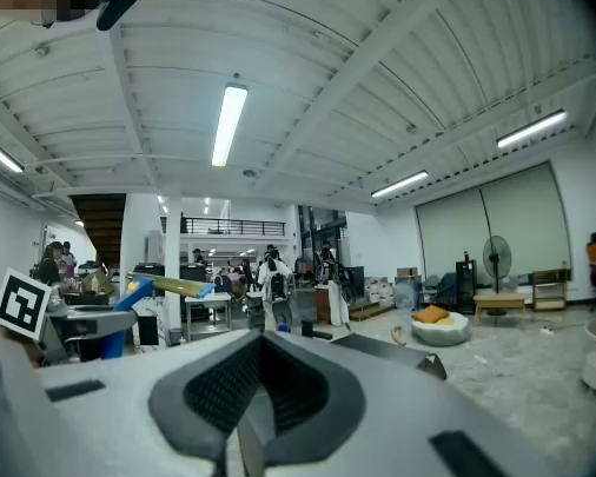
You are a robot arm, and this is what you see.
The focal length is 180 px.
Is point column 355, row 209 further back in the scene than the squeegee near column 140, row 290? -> Yes.
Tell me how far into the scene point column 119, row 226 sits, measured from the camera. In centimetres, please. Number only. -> 248.9
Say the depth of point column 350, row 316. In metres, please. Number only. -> 3.614
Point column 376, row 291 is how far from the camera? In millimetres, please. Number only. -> 4385
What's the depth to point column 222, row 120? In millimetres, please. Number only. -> 1370
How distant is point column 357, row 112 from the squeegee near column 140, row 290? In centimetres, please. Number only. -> 249.6
